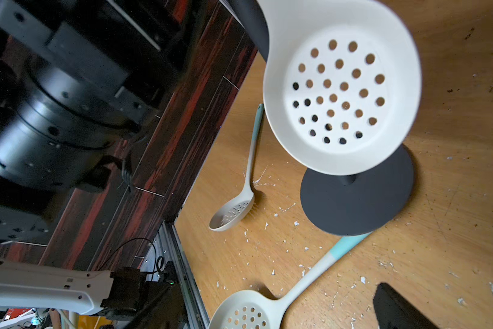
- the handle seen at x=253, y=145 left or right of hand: Left.
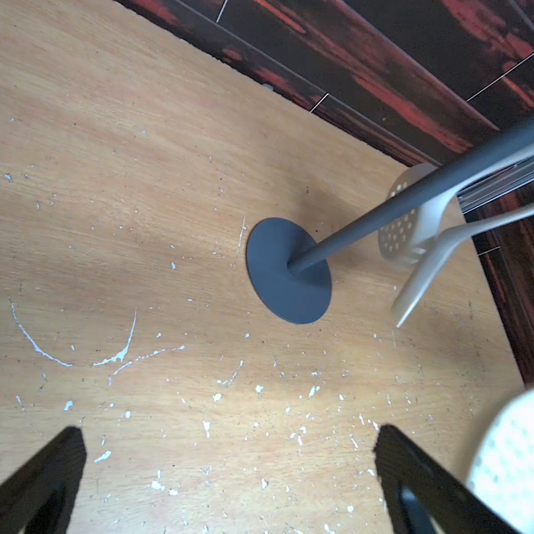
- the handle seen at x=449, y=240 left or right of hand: Right.
